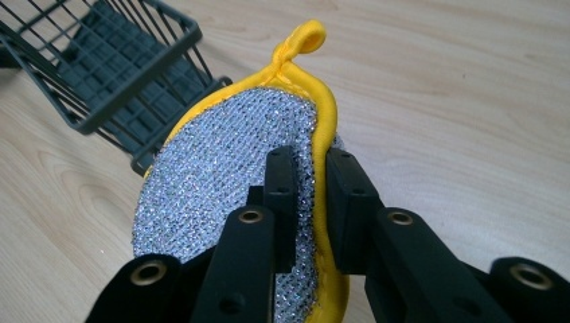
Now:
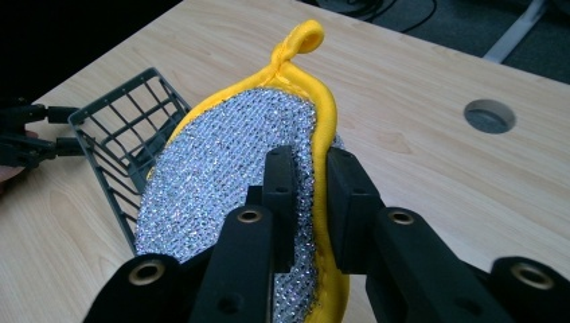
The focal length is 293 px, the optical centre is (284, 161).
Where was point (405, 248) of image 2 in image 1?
on the gripper
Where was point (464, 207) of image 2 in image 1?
[389, 45]
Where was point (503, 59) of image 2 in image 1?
out of view
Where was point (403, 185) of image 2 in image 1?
[331, 36]
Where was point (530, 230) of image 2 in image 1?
[450, 52]
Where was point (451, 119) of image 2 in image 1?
out of view
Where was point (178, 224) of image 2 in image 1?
moved
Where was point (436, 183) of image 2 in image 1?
[363, 30]
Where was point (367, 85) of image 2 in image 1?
out of view
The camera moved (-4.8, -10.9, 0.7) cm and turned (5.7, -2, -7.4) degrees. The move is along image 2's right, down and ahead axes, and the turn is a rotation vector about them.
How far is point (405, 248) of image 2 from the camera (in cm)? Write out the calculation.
In image 1: it moves with the camera, so can't triangulate
Depth ≈ 5.9 cm
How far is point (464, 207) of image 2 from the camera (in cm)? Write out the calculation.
In image 1: (389, 45)
Lens distortion: small
Without the rotation = (389, 45) rotated by (-5.7, 2, 7.4) degrees = (409, 91)
Parallax in y = 91 − 207 = -116 px
Pixels from centre = 91 − 161 = -70 px
Depth = (focal length × move down − pixels from centre × move ahead) / parallax = (293 × (-10.9) − (-70) × 0.7) / (-116) = (-3193.7 − (-49)) / (-116) = -3144.7 / (-116) = 27.1 cm
